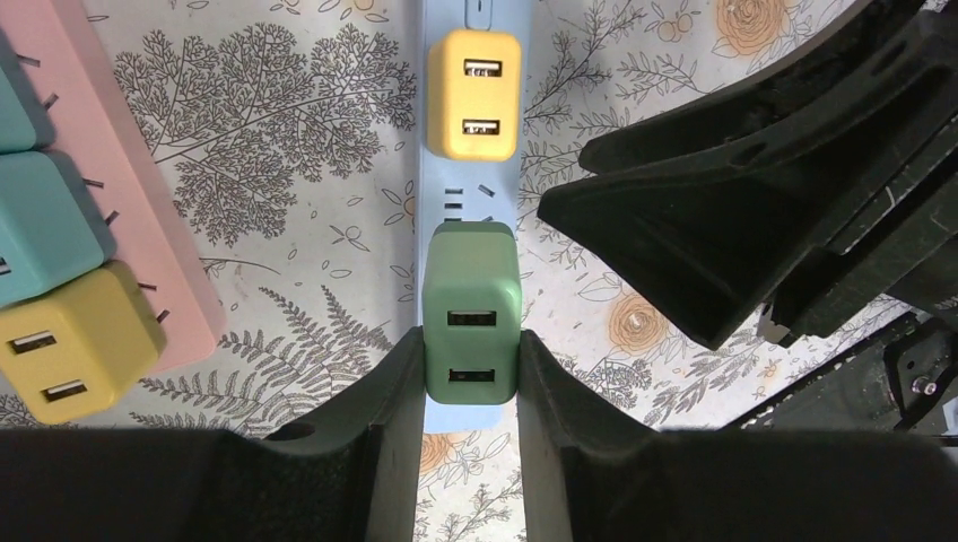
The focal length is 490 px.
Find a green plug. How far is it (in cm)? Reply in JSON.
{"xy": [470, 288], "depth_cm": 12.1}
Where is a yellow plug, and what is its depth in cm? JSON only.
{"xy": [473, 73], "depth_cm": 15.3}
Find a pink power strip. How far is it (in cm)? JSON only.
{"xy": [64, 61], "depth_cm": 16.3}
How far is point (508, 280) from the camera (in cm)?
12.2
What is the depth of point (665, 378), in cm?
30.0
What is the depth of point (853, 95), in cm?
10.7
